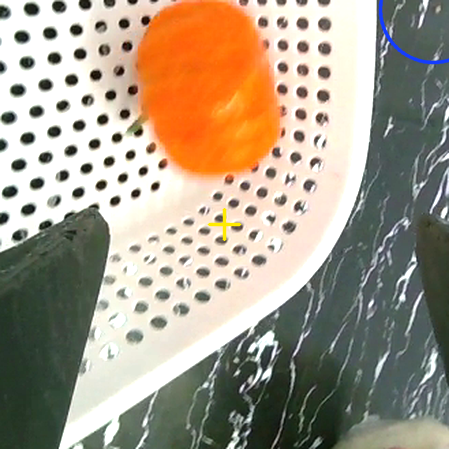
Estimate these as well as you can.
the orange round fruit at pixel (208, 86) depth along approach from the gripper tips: 7.4 centimetres
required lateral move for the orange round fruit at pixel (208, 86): Left
